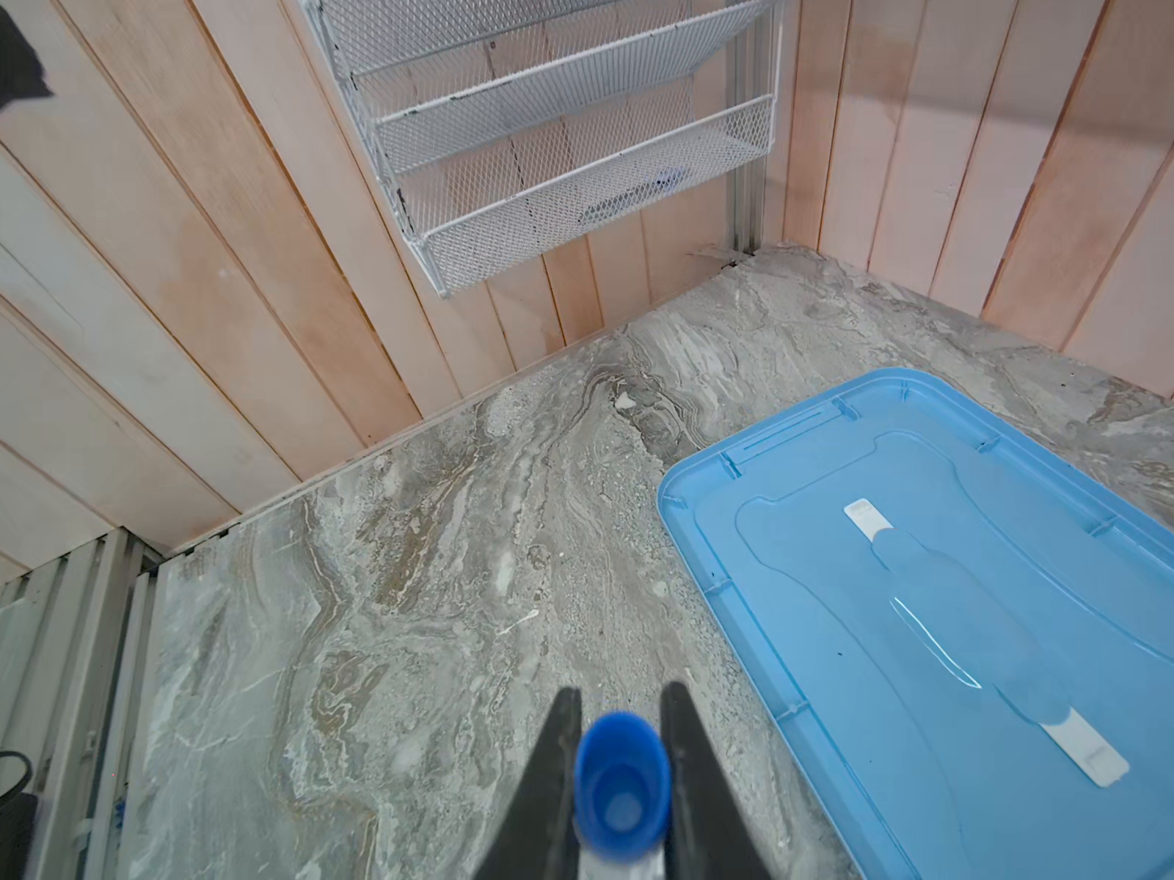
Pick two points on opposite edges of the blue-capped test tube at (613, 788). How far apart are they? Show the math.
True size: about 1.3 cm
Endpoints: (574, 788), (671, 788)
Size in pixels = 671 - 574 = 97 px
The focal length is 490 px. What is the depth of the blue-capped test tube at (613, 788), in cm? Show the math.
Distance from the camera = focal length * true size / size in pixels = 490 * 1.3 / 97 = 6.6 cm
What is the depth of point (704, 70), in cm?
49.9
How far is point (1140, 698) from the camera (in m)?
0.238
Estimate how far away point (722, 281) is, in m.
0.566
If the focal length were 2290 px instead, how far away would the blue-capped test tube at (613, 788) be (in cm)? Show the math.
Distance from the camera = focal length * true size / size in pixels = 2290 * 1.3 / 97 = 30.7 cm
